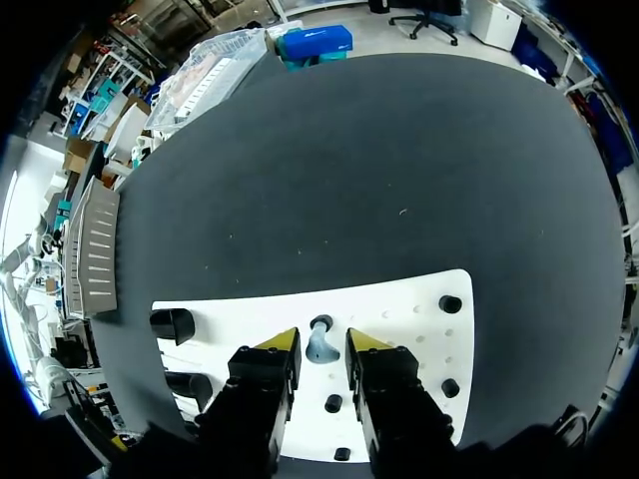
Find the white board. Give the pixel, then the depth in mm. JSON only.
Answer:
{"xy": [399, 308], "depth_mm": 120}

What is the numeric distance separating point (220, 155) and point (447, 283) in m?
0.23

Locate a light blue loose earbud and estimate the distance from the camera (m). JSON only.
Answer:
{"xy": [319, 340], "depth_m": 0.093}

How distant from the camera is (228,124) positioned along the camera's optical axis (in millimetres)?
187

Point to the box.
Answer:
(97, 250)

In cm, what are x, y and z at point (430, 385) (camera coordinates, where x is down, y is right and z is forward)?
(9.1, 7.2, 10.7)

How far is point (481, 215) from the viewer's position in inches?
4.73

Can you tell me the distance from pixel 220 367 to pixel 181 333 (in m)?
0.05

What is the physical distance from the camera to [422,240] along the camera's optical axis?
5.10 inches

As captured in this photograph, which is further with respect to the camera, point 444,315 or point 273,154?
point 273,154

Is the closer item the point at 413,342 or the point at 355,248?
the point at 413,342

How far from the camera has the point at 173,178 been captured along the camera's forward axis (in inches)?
7.87

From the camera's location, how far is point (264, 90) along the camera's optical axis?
0.596 feet

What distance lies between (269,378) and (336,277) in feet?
0.28

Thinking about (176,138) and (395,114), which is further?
(176,138)

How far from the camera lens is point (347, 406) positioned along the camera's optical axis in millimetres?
118

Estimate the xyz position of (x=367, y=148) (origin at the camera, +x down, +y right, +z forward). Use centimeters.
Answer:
(-7.9, 3.4, 14.6)

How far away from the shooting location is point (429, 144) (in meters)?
0.13

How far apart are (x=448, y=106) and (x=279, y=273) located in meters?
0.21

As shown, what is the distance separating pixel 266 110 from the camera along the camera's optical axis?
0.576 ft
